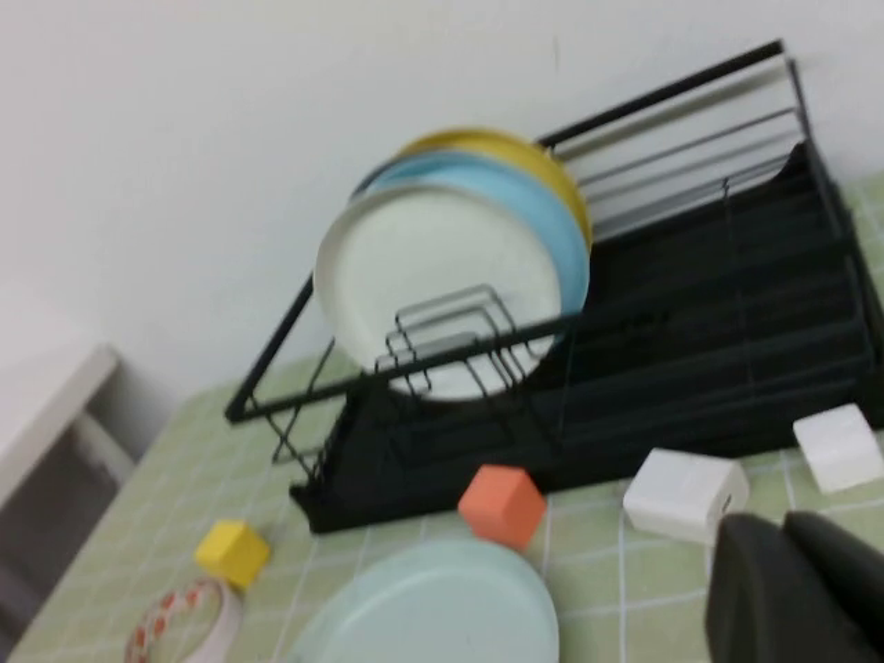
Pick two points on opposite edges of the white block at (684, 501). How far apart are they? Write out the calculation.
Real span ≈ 4.9 cm
Edges: (678, 538), (694, 454)
Span in the image = sqrt((694 - 678)^2 + (538 - 454)^2) = 86 px
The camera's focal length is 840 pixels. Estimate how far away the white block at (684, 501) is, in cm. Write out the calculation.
Depth = focal length * real span / span in the image = 840 * 4.9 / 86 = 47.9 cm
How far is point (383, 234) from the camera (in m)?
0.615
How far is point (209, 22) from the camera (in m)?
0.732
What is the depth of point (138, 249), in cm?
90.7
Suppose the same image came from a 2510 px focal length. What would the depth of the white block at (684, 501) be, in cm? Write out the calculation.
Depth = focal length * real span / span in the image = 2510 * 4.9 / 86 = 143.0 cm
